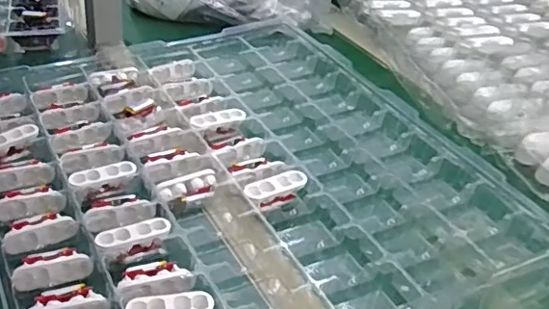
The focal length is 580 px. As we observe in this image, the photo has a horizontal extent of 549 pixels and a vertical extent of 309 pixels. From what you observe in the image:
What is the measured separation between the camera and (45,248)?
0.451 m

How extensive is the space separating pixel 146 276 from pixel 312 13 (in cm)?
53.2

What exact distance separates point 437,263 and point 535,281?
0.238 ft

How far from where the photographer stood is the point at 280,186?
53.6 cm

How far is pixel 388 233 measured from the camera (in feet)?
1.782

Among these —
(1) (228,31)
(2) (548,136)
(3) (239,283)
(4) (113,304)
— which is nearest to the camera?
(4) (113,304)

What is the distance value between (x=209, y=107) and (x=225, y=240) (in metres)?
0.197

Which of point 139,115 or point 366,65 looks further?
point 366,65

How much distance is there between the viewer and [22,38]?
2.402 ft

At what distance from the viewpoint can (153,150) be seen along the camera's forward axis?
22.76 inches

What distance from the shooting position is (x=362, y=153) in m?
0.611

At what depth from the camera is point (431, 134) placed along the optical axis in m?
0.615

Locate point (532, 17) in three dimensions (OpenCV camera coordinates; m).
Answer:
(0.327, -0.177, 0.846)

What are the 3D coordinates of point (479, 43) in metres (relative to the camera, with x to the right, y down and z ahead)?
(0.238, -0.132, 0.766)

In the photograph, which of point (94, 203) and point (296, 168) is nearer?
point (94, 203)

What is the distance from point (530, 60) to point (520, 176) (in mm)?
199

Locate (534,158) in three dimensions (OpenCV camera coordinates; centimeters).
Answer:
(25.0, 0.6, 63.6)

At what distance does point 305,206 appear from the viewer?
0.541 m

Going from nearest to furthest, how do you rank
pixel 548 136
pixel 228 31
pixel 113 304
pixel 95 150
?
1. pixel 113 304
2. pixel 95 150
3. pixel 548 136
4. pixel 228 31

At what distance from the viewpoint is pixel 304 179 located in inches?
21.63

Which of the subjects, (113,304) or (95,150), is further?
(95,150)

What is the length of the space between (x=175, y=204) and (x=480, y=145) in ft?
1.026
